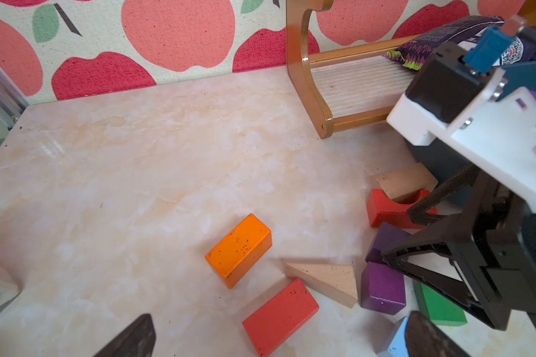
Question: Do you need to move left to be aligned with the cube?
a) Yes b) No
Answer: b

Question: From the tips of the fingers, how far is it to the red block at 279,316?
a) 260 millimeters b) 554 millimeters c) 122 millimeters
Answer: c

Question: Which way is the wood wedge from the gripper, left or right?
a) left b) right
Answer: b

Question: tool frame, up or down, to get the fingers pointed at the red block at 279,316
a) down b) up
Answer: a

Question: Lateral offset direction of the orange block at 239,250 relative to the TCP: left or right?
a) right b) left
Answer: b

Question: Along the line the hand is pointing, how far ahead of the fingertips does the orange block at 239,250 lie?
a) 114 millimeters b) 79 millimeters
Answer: a

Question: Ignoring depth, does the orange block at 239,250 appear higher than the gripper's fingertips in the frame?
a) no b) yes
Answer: b

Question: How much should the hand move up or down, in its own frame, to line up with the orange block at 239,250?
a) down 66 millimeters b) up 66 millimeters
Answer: a

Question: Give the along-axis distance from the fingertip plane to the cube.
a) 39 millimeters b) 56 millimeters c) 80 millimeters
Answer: c

